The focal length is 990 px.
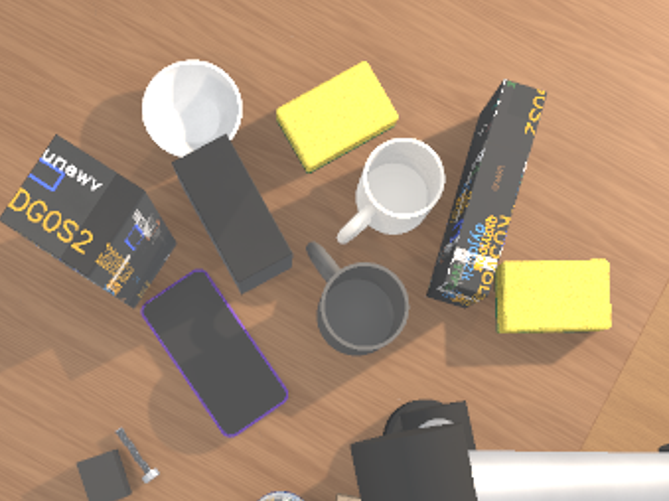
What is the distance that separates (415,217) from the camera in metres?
0.824

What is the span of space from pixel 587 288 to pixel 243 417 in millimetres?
317

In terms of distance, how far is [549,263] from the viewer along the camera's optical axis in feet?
2.823

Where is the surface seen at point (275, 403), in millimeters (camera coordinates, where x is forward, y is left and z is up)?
(854, 52, -133)

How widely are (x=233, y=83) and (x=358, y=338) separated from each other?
247 millimetres

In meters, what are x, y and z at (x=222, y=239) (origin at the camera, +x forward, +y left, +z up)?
(0.799, 0.091, 0.009)

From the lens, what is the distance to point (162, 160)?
2.921 ft

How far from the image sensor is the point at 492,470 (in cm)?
45.9

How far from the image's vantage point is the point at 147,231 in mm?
741

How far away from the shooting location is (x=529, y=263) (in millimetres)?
860

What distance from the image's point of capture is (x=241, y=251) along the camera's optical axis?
0.798 m

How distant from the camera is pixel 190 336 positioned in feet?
2.817

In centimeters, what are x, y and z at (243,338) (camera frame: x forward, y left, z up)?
(86.1, 8.0, -7.7)

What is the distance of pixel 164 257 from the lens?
2.826 feet
